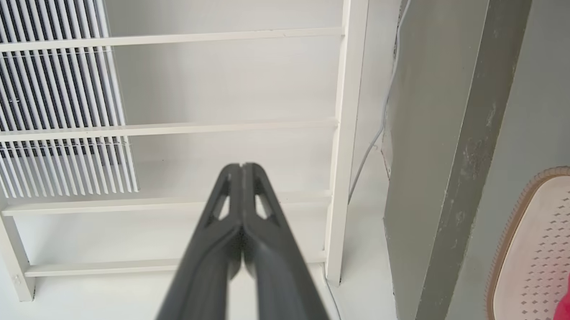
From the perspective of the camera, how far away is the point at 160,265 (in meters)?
0.931

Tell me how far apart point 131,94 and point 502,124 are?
0.870 meters

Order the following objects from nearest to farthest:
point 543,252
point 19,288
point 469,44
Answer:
point 543,252
point 469,44
point 19,288

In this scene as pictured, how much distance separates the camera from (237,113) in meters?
1.024

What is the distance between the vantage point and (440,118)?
2.496ft

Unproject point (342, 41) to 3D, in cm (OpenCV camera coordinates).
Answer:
(11.8, -24.6, 74.3)

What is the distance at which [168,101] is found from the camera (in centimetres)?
97.7

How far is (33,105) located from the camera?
735mm

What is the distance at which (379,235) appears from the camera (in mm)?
1075

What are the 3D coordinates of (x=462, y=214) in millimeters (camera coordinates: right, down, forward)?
(360, 112, 783)

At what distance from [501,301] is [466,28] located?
0.447 metres

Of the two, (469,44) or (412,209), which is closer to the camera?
(469,44)

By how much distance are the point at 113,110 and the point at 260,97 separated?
413 millimetres

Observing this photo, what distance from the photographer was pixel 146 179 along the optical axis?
1.018m

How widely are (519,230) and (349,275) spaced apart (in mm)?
588

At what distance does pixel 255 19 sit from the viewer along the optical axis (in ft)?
3.018

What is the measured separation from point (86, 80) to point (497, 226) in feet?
2.956

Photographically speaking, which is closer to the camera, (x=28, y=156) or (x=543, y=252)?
(x=543, y=252)

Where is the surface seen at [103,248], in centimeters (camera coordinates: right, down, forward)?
(-51.2, 25.4, 94.2)

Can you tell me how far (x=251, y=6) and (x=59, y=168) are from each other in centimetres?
65.8

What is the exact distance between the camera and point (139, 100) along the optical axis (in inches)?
37.84

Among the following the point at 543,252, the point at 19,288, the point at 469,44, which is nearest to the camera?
the point at 543,252

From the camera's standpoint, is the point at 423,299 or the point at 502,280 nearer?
the point at 502,280
